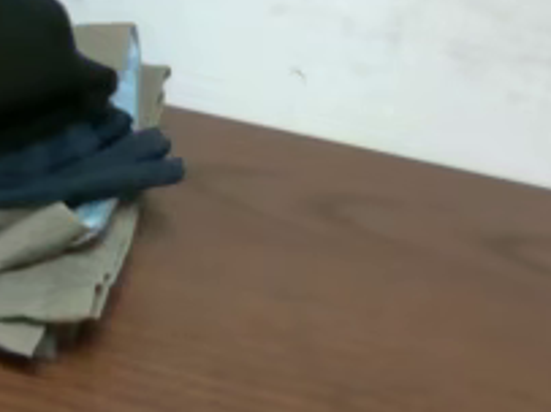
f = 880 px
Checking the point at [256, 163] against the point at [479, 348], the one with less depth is the point at [479, 348].
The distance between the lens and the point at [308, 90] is 23.6 inches.
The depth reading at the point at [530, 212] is 23.3 inches.
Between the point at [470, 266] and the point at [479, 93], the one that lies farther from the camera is the point at [479, 93].
